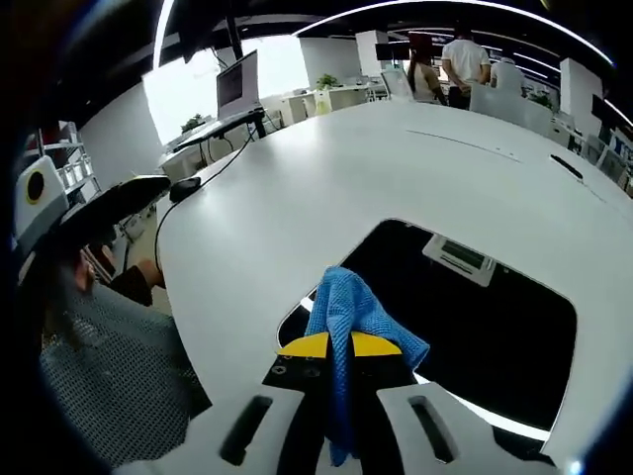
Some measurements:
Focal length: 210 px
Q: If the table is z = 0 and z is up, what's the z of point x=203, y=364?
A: Measured up from the table, point x=203, y=364 is at 0 millimetres.
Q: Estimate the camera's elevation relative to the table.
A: The lens's height over the table is 136 millimetres.
